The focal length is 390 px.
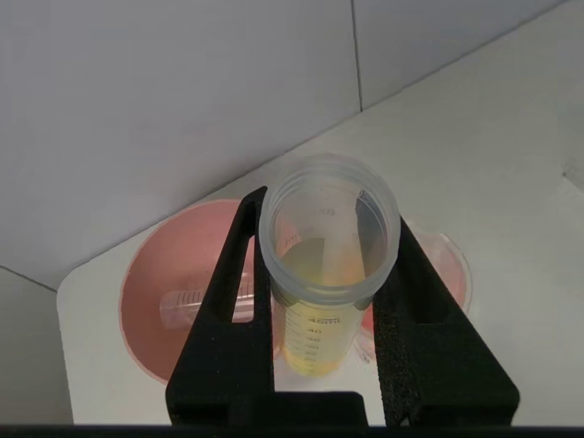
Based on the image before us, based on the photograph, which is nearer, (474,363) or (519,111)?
(474,363)

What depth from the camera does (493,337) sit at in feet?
1.022

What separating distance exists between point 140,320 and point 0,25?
0.223 m

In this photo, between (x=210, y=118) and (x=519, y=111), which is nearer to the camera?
(x=210, y=118)

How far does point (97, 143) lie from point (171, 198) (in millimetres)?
104

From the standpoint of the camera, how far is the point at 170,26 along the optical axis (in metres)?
0.277

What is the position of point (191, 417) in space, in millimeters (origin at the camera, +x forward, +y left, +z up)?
(66, 17, -34)

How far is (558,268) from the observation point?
1.064 ft

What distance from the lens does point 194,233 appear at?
1.144 ft

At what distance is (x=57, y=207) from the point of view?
0.346 meters

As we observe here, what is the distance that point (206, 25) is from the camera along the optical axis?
0.945 ft

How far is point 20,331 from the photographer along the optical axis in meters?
0.453

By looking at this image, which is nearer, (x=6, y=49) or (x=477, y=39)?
(x=6, y=49)

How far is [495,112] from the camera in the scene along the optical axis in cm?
40.5

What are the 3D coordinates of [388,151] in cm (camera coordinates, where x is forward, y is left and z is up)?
(41.1, -10.0, 7.1)

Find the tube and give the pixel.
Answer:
[320,340]

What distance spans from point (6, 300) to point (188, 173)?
237mm

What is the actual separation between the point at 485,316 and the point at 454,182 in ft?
0.420
